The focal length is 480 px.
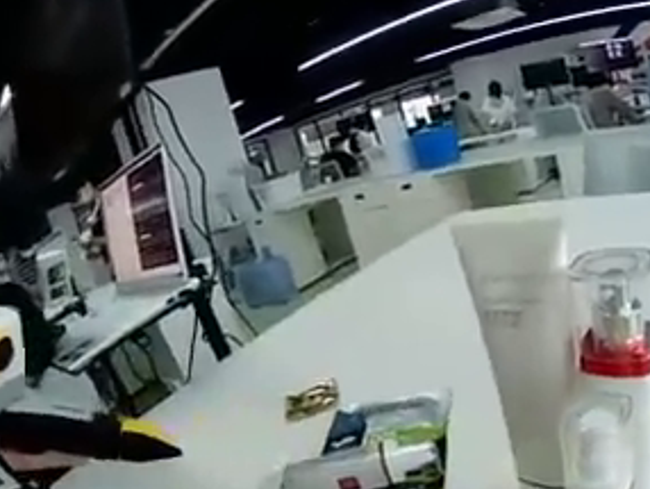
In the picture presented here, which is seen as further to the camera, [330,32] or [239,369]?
[330,32]

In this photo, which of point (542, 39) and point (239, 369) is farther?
point (542, 39)

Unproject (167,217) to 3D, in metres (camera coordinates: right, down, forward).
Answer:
(-0.262, -0.053, 0.769)

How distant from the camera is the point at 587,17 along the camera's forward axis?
4.441m

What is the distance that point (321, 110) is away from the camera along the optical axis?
5715mm

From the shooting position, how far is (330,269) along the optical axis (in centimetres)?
406.6

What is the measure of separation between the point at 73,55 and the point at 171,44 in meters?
3.971

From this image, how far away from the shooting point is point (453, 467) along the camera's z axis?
0.321 metres

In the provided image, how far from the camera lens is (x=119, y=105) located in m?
0.621

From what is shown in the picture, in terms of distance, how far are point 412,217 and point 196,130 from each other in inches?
100.55

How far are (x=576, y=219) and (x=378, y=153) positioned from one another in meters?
2.453

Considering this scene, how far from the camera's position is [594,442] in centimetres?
14.6

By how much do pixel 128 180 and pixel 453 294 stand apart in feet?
2.053

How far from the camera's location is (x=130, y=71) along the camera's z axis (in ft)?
1.924

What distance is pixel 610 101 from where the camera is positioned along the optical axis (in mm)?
3483

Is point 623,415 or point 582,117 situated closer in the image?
point 623,415

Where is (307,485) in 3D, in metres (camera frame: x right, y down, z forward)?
(-0.017, 0.178, 0.327)

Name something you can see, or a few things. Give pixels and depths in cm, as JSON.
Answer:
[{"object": "gold sachet", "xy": [312, 401], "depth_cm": 50.8}, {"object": "tall white tube", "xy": [517, 360], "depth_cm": 21.8}, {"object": "silver-white bottle", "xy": [362, 469], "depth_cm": 31.9}, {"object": "small white bottle", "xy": [596, 474], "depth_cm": 14.6}, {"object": "red collar", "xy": [612, 371], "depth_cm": 17.3}]
